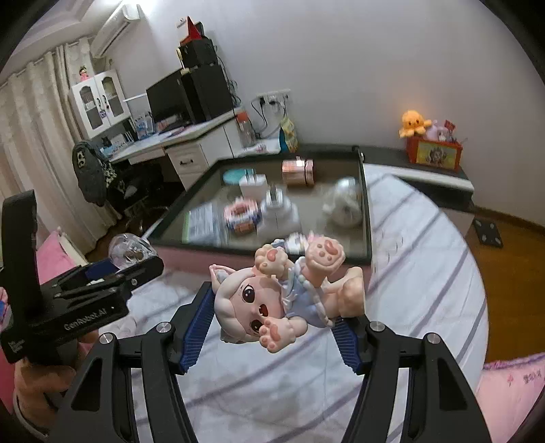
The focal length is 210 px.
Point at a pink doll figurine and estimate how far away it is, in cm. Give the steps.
Pixel: (269, 302)
Edge pixels: (268, 244), (303, 334)
Size in pixels = sqrt((303 - 268)^2 + (334 - 244)^2) = 97 px
Real size ≈ 4.2 cm
Distance from the camera = focal length * real size / size in pixels = 210 * 4.2 / 97 = 9.1 cm
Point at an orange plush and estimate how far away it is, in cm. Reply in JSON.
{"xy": [413, 122], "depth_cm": 79.2}
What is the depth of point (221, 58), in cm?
106.7
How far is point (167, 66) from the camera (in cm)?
121.5
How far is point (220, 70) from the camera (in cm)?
105.9
